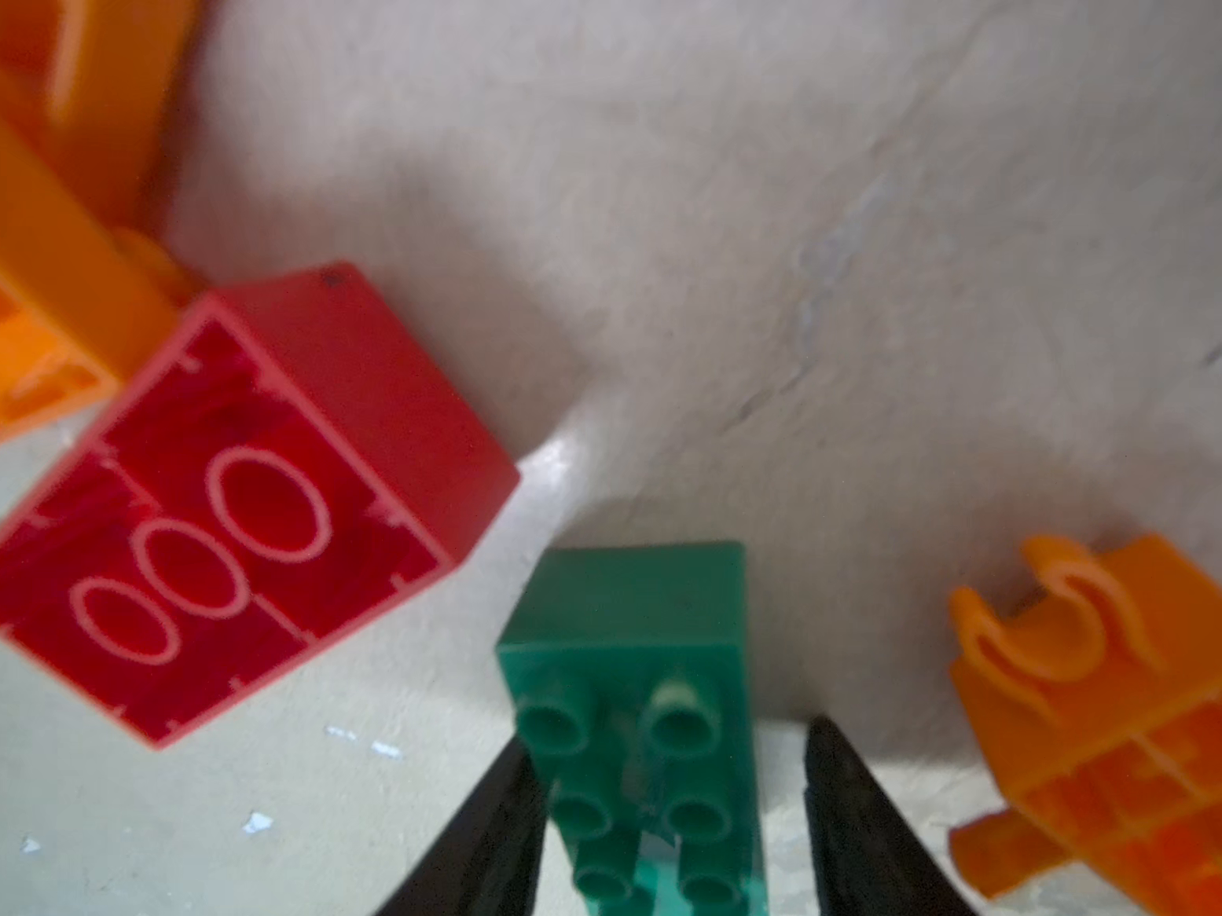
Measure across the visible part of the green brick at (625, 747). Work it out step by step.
Physical size ≈ 2.8 cm
Opposite edges: (531, 753), (751, 739)
Size in the image = √((751 - 531)² + (753 - 739)²) = 220 px
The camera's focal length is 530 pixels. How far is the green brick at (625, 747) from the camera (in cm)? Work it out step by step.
Distance from the camera = focal length · physical size / size in the image = 530 · 2.8 / 220 = 6.7 cm
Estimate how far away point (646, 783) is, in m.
0.073
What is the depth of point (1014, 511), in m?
0.072
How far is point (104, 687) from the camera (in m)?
0.073
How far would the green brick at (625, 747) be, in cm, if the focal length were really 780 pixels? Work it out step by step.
Distance from the camera = focal length · physical size / size in the image = 780 · 2.8 / 220 = 9.9 cm
